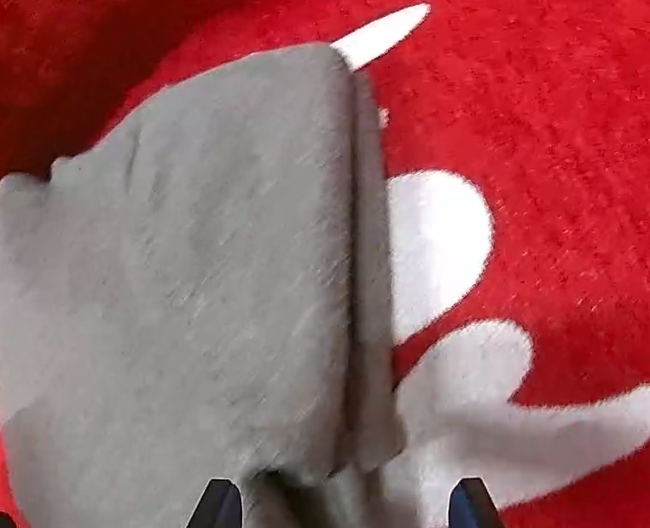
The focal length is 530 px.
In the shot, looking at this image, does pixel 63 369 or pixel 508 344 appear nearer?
pixel 508 344

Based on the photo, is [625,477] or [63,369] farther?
[63,369]

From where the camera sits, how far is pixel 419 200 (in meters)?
0.191

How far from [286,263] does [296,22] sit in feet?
0.514

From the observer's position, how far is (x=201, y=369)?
0.174 m

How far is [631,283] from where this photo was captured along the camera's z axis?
15.1cm

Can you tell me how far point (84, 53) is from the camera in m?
0.251

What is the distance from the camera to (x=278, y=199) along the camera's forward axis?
7.03 inches

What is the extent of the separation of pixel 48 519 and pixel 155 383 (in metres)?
0.112

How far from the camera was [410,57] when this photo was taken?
0.215 metres

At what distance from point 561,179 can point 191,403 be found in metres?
0.151

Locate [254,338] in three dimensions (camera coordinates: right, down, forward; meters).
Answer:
(-0.022, 0.023, 0.165)

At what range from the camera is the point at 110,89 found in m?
0.290

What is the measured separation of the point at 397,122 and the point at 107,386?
158 millimetres

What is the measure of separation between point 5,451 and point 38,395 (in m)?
0.052

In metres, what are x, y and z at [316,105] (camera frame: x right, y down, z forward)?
(-0.003, -0.057, 0.184)

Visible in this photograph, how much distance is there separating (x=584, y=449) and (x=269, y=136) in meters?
0.152

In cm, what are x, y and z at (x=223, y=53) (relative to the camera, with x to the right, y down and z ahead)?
(-5.8, -12.2, 28.0)

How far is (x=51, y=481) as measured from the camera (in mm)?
210

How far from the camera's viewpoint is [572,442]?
14.5 centimetres

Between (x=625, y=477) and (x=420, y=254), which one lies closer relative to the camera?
(x=625, y=477)
